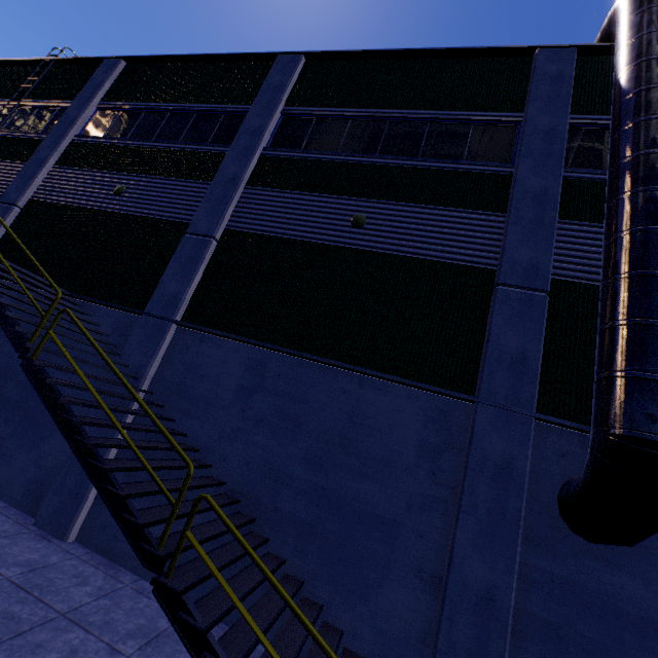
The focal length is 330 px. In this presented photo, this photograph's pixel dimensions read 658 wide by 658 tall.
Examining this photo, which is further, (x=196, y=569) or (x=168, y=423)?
(x=168, y=423)

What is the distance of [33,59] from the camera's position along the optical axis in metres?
14.7

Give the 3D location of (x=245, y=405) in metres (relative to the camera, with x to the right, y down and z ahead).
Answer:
(-1.82, 1.66, 7.14)

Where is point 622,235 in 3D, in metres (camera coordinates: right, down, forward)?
(4.93, -1.56, 5.53)

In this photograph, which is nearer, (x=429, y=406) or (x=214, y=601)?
(x=214, y=601)

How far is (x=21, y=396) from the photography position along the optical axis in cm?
840

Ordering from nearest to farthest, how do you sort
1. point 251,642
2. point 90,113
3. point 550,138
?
point 251,642, point 550,138, point 90,113

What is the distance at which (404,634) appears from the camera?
523 cm

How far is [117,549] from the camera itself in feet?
21.5

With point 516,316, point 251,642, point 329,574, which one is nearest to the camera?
point 251,642

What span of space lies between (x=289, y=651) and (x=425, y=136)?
11.1m

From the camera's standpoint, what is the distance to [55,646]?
4.26 meters

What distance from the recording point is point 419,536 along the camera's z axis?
5.67m

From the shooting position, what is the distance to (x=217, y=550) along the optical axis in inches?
194

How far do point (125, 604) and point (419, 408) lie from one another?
604 centimetres

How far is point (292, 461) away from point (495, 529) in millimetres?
3674

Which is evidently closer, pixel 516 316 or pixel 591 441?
pixel 591 441

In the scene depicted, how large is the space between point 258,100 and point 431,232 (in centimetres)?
745

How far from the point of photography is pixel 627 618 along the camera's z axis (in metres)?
4.81

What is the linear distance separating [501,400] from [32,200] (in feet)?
50.8

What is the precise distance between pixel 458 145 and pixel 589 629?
33.2 ft

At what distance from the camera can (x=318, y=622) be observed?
18.1 feet

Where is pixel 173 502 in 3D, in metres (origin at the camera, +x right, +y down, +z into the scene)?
(-1.94, 2.16, 4.09)
